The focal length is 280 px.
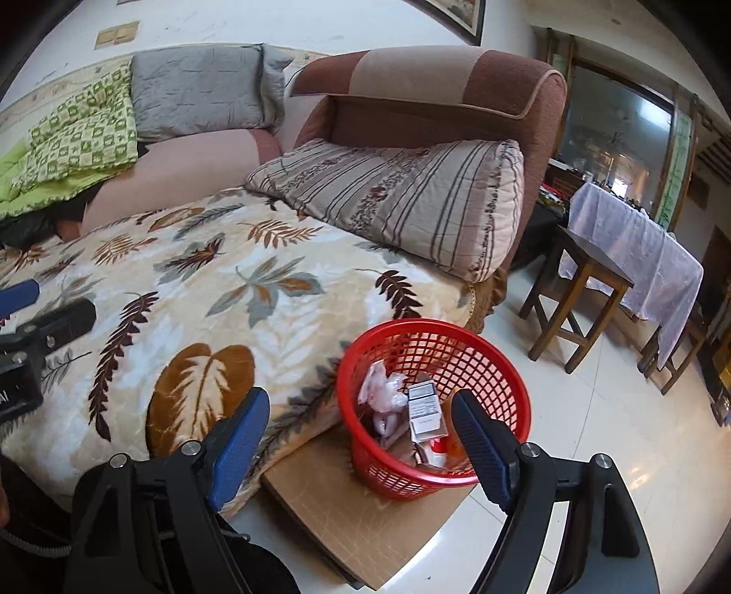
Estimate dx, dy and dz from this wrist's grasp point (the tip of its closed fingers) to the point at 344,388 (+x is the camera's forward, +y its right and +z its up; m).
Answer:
(0.124, -0.016, -0.030)

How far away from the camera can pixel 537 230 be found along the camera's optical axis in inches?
51.79

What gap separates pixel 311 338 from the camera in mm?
319

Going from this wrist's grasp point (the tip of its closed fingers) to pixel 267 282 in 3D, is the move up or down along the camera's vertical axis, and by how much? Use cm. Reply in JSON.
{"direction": "up", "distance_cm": 8.4}

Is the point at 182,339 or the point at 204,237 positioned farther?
the point at 204,237

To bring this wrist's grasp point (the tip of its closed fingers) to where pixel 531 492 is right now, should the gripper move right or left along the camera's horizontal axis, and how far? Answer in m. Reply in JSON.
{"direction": "right", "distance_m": 0.043}

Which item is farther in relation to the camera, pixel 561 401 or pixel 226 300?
pixel 561 401

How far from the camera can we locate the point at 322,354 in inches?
12.24

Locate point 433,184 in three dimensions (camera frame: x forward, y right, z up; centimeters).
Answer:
(49.4, 14.3, 25.7)

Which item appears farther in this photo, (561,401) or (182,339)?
(561,401)

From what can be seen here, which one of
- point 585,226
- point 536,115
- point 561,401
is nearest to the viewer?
point 536,115

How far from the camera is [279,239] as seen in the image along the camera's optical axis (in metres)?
0.50

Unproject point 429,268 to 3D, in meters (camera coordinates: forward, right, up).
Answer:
(0.485, 0.122, 0.084)

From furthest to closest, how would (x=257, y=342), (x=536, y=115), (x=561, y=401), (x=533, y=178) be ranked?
1. (x=561, y=401)
2. (x=533, y=178)
3. (x=536, y=115)
4. (x=257, y=342)

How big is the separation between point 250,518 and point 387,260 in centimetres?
52.8

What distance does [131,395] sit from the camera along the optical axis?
20.4cm

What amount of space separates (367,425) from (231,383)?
19.2 cm

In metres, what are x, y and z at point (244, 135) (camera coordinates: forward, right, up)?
(0.755, -0.399, 0.615)

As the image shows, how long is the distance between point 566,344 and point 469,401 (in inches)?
54.69

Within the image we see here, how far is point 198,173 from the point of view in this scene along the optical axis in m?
0.66

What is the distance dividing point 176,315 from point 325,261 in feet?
0.80

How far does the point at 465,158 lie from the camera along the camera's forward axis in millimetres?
477

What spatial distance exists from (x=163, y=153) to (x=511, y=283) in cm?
173.8

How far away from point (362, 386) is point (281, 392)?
9.0 centimetres

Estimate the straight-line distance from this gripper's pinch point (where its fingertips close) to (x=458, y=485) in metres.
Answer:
0.14

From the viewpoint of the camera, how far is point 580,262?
745 mm

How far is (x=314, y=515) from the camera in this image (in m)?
0.29
